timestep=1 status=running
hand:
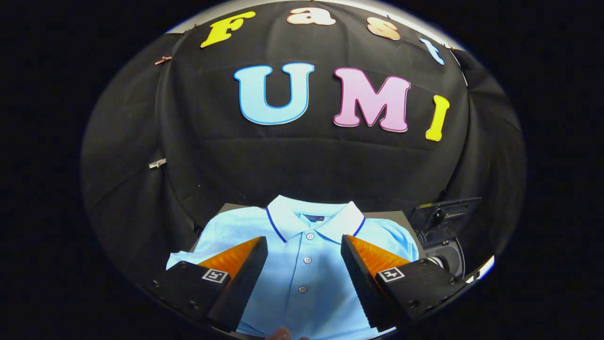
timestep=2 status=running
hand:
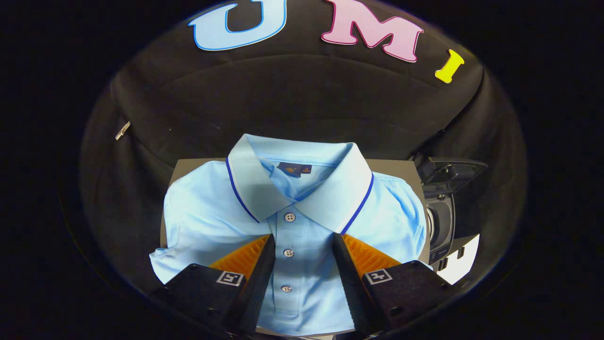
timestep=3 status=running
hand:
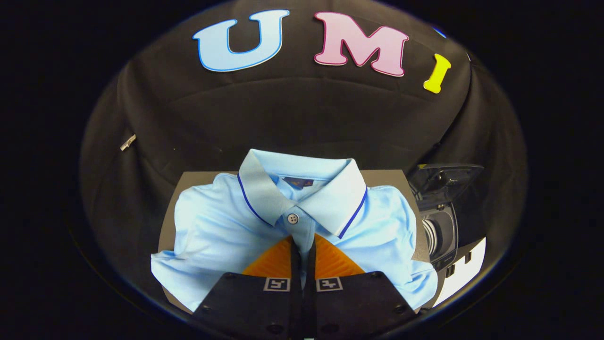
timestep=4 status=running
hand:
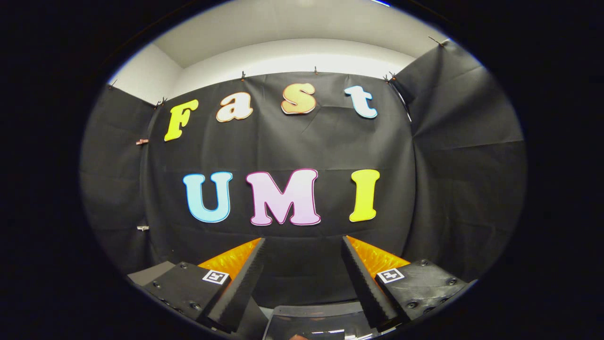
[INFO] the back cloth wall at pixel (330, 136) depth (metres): 0.764
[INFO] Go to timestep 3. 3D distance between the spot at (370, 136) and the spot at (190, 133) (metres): 0.871
